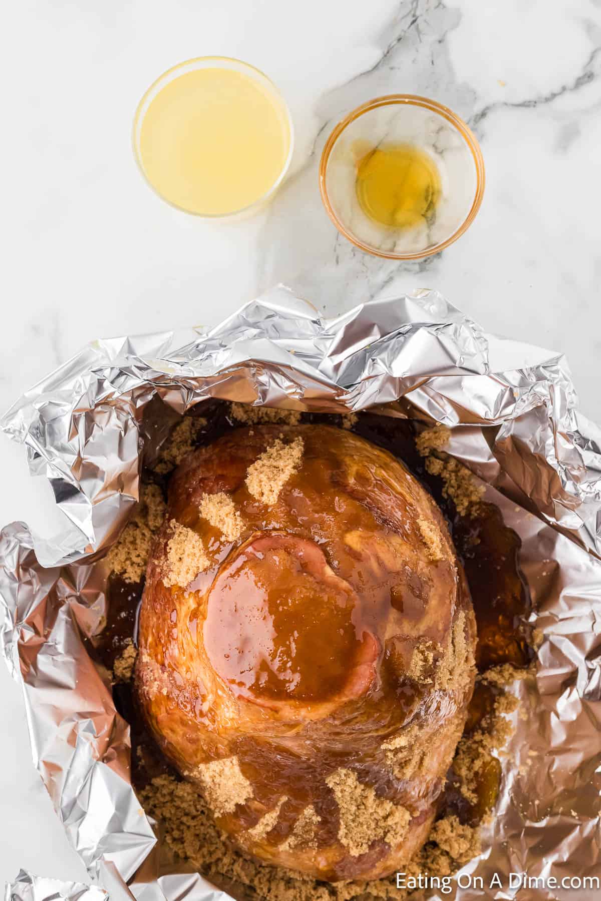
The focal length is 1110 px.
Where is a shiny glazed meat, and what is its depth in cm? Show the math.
Position in the image: (309, 652)
Edges: (284, 429), (334, 879)
Span in the image = sqrt((334 - 284)^2 + (879 - 429)^2) = 453 px
Physical span: about 21.9 cm
Distance = focal length * physical span / span in the image = 1110 * 21.9 / 453 = 53.7 cm
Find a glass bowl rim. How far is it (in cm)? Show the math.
Position in the image: (411, 103)
Edges: (328, 212), (472, 131)
Span in the image = sqrt((472 - 328)^2 + (212 - 131)^2) = 165 px
Physical span: about 9.2 cm
Distance = focal length * physical span / span in the image = 1110 * 9.2 / 165 = 61.9 cm
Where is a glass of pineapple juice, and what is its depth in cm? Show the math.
Position in the image: (214, 136)
Edges: (167, 71), (262, 204)
Span in the image = sqrt((262 - 167)^2 + (204 - 71)^2) = 163 px
Physical span: about 9.2 cm
Distance = focal length * physical span / span in the image = 1110 * 9.2 / 163 = 62.7 cm
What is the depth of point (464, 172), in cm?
62.6
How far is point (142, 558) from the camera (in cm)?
59.7
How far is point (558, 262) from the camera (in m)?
0.646
